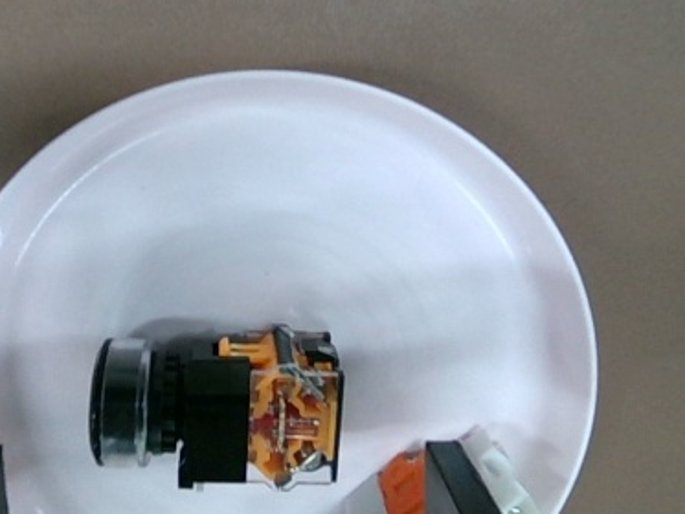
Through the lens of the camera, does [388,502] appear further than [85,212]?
Yes

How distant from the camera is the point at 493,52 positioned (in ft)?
0.65

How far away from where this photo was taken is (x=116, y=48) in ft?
0.61

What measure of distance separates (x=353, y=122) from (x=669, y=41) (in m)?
0.09

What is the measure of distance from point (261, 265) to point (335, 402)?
0.04 m

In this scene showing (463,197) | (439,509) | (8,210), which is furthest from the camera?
(463,197)

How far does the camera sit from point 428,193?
0.20 metres

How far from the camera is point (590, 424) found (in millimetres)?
214

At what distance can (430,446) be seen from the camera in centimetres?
15.0

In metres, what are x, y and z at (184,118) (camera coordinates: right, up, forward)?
(-0.043, 0.038, 0.188)

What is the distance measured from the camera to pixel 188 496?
0.744 ft

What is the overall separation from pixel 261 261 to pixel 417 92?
0.07 meters

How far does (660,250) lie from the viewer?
22.2 centimetres

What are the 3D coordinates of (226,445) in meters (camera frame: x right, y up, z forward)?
(-0.031, -0.050, 0.193)

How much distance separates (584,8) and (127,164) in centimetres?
13.3

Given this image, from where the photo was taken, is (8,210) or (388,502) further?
(388,502)

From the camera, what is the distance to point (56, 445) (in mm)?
215

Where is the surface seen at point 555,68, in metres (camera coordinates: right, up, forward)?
(0.059, 0.053, 0.202)

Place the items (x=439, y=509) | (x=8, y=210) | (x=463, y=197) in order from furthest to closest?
(x=463, y=197), (x=8, y=210), (x=439, y=509)

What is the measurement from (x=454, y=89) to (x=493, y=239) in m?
0.04

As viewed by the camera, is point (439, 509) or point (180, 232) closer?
point (439, 509)

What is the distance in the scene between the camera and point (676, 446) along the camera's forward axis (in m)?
0.24

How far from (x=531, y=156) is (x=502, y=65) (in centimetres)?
2.8
